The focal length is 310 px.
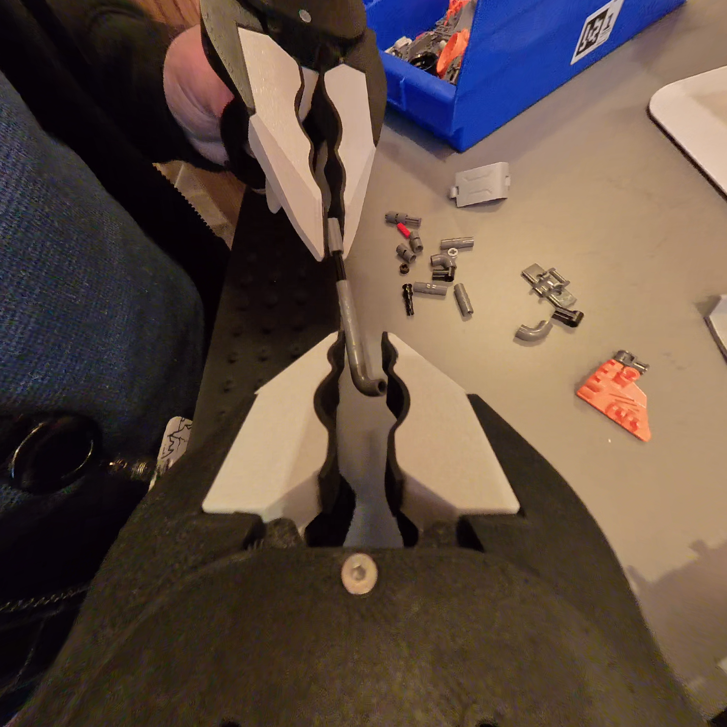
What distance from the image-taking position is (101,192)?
0.175 m

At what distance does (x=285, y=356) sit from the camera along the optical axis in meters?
0.209

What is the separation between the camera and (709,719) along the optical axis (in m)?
0.121

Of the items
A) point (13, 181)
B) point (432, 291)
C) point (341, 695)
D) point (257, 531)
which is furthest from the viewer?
point (432, 291)

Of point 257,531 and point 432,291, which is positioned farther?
point 432,291

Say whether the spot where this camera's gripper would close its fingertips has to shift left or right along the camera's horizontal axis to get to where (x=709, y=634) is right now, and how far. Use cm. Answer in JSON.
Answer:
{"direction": "right", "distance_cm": 14.7}

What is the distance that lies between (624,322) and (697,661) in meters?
0.163

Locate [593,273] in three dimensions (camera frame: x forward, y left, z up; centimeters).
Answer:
(20.4, -15.4, 6.0)

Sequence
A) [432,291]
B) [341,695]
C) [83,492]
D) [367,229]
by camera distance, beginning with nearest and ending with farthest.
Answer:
[341,695] < [83,492] < [432,291] < [367,229]

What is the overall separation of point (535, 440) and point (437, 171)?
238mm

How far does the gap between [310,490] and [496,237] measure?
0.234 meters

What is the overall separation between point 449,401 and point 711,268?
0.734ft

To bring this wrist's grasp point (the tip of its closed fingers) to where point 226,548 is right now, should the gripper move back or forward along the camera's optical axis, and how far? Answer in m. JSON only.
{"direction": "back", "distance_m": 0.096}

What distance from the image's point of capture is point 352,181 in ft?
0.489

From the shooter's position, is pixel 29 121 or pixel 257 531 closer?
pixel 257 531

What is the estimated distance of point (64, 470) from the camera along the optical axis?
131 mm

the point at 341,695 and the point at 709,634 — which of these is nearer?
the point at 341,695

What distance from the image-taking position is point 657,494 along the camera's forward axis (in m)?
0.152

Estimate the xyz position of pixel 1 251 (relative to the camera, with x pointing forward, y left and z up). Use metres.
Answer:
(0.115, 0.136, 0.042)

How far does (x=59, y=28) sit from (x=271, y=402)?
0.298m

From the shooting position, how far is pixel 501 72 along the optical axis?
0.742 feet

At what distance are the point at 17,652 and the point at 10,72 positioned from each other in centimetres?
28.3

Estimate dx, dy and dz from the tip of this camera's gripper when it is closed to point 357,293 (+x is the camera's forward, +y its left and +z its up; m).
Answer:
(0.087, 0.005, 0.040)

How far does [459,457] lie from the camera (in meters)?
0.074

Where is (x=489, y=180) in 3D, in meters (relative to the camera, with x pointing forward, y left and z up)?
(0.232, -0.096, 0.139)

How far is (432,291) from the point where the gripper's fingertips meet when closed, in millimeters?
92

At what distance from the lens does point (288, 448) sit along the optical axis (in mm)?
76
